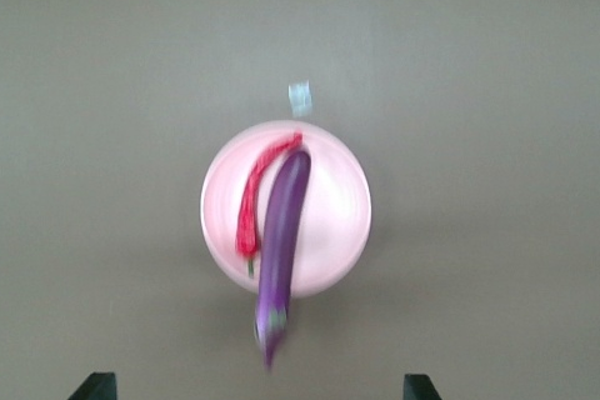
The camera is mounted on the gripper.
Need the vertical delta between the gripper's pointing axis and the purple eggplant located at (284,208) in gripper coordinates.
A. 2.0 centimetres down B. 2.0 centimetres up
Answer:
B
Is the pink plate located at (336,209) left or right of the gripper, and by how much?
A. 6.3 centimetres right B. 6.3 centimetres left
Answer:
A
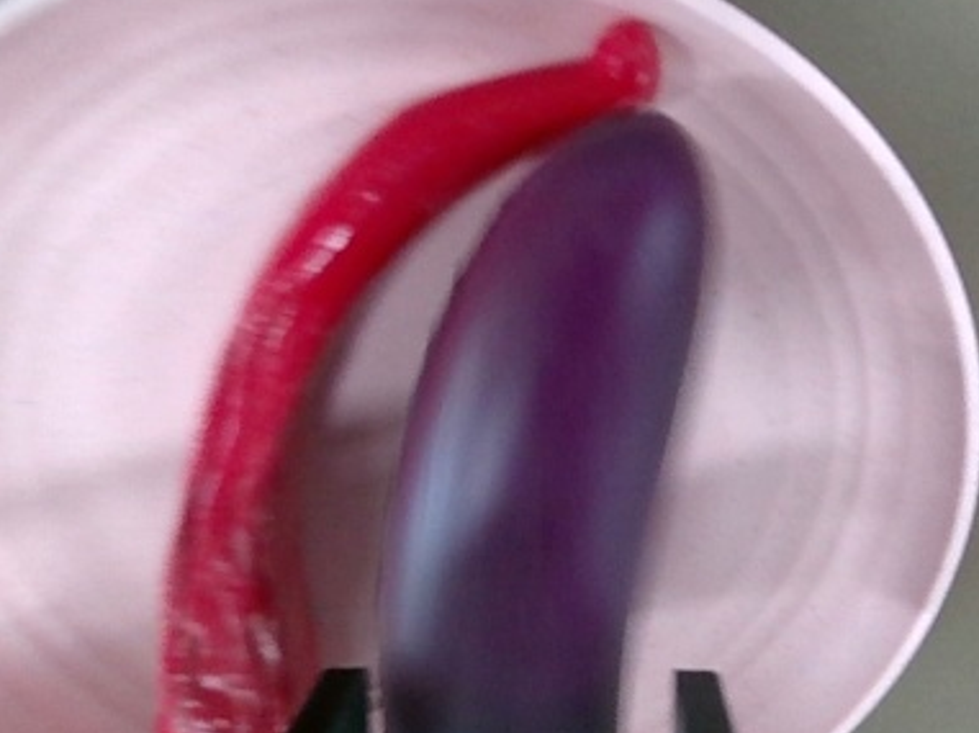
Need the vertical delta between the gripper's pointing axis and the purple eggplant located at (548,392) in gripper coordinates.
A. 5.7 centimetres up B. 5.7 centimetres down
Answer:
A
Is the pink plate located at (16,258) left or right of the gripper, and by how much?
A. 8.2 centimetres left B. 8.2 centimetres right
Answer:
A
